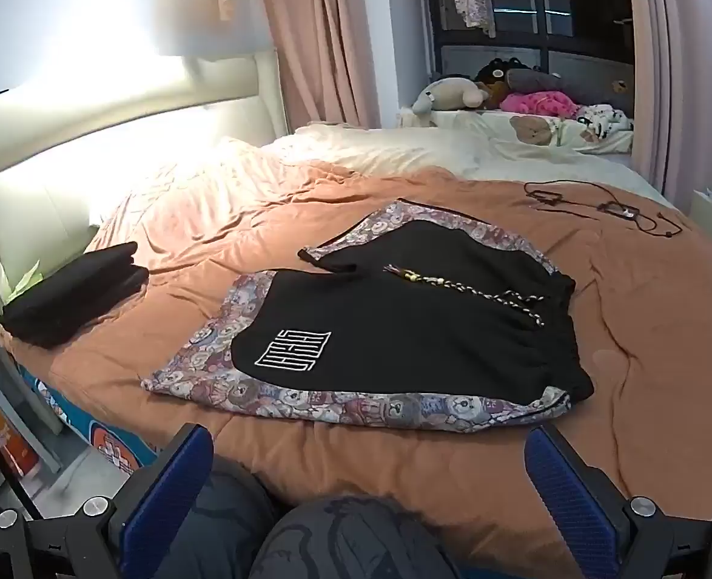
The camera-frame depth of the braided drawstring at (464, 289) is 40.5 cm.
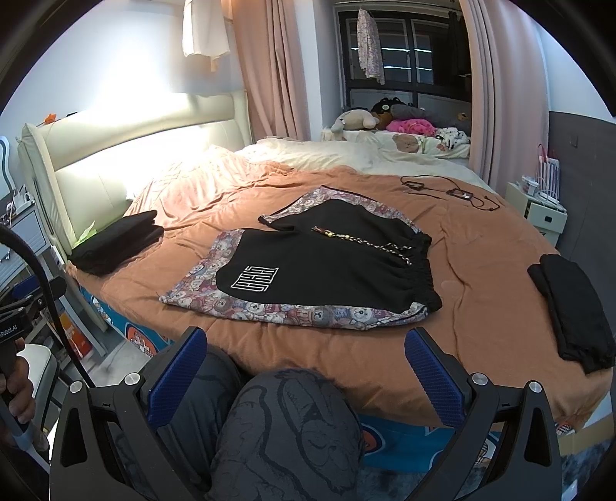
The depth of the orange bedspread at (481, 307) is 26.7 cm.
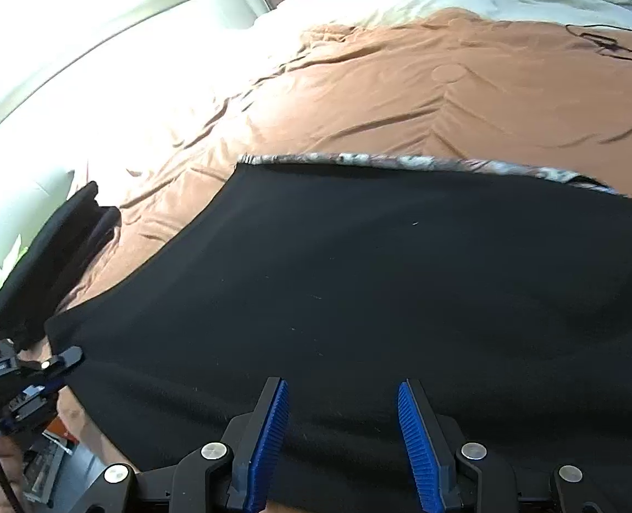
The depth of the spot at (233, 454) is 7.3 cm.
